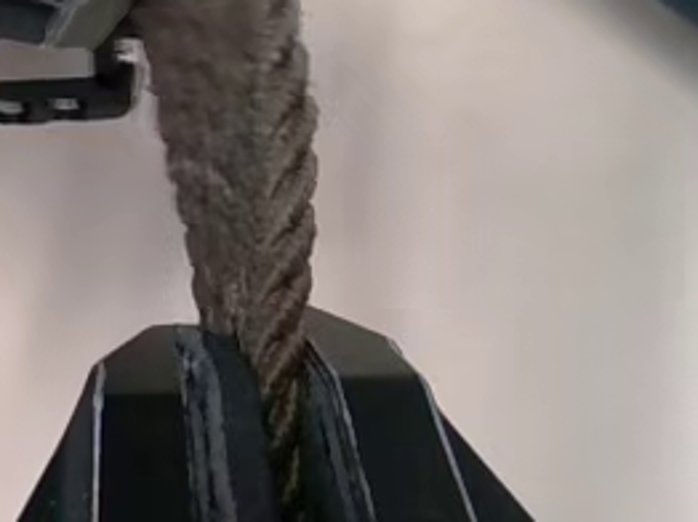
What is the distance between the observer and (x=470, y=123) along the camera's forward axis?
0.29 meters

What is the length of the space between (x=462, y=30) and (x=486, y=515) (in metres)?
0.26

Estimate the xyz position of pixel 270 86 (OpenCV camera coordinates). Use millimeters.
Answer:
(-7, -14, 86)

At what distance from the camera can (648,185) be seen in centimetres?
26.3

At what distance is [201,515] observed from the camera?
6.3 cm

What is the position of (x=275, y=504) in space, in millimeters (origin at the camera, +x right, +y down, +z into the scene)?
(-5, 15, 66)

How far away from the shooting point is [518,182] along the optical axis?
27.6 centimetres

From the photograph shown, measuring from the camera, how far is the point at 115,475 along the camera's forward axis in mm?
64

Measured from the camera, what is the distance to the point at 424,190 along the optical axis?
28.3 cm

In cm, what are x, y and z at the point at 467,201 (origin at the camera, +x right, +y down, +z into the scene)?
(3.0, -1.5, 27.7)

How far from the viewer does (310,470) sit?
0.07 meters

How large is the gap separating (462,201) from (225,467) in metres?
0.22

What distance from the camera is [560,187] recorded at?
0.27 metres

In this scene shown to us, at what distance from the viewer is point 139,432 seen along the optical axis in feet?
0.22
